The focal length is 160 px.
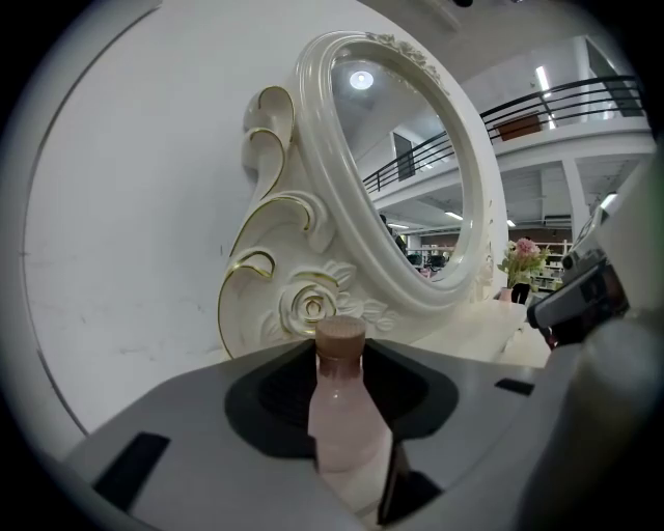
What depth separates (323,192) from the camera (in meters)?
0.142

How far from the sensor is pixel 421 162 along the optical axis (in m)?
3.925

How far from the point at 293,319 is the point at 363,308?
89mm

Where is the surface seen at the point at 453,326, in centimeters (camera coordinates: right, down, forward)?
(25.3, 13.0, 27.1)

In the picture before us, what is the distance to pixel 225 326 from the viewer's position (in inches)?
4.63

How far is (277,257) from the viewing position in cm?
13.9

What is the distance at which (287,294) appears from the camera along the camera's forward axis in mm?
133

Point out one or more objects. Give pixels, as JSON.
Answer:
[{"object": "pale pink bottle", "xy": [343, 419]}]

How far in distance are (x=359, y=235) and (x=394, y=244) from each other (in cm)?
5.0

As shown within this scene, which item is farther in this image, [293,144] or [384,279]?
[384,279]

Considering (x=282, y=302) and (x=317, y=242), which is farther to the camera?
(x=317, y=242)

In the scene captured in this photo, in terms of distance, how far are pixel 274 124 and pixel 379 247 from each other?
0.169 meters

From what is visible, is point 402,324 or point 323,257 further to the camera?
point 402,324

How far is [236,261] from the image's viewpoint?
0.398ft

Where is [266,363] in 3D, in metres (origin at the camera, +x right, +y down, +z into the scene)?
(-0.032, 0.046, 0.063)

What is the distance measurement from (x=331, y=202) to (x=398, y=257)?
0.101m

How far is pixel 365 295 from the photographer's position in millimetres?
183

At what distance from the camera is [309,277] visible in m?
0.144
